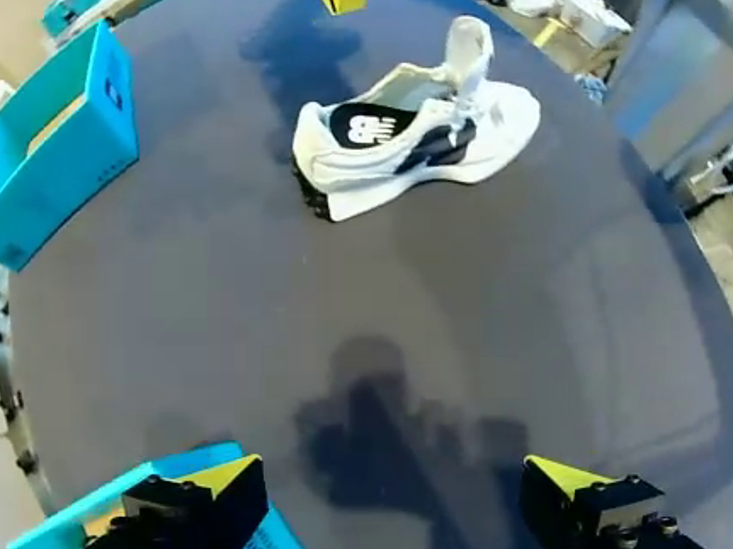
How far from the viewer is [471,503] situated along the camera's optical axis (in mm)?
277

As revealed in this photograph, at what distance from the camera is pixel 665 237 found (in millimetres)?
359

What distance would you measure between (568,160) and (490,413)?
1.082 ft

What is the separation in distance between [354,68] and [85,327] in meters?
0.496

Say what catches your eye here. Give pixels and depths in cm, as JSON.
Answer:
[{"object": "shoe", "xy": [415, 133], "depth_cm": 29.8}]

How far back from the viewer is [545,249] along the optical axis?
1.171 ft

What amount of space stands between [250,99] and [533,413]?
1.714 ft

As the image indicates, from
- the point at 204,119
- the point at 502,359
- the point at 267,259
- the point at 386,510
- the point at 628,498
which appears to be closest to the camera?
the point at 628,498

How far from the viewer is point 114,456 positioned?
0.301m

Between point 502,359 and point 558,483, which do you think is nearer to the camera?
point 558,483

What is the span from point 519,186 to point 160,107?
21.10 inches

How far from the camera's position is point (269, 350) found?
0.334 meters

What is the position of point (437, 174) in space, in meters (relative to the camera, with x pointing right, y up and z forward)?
(0.074, 0.109, 0.371)

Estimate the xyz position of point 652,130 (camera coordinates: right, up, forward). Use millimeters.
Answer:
(629, 363, 579)

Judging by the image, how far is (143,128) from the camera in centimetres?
45.1

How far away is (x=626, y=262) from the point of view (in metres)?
0.349

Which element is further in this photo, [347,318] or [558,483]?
[347,318]

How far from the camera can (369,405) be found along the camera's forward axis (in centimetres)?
31.4
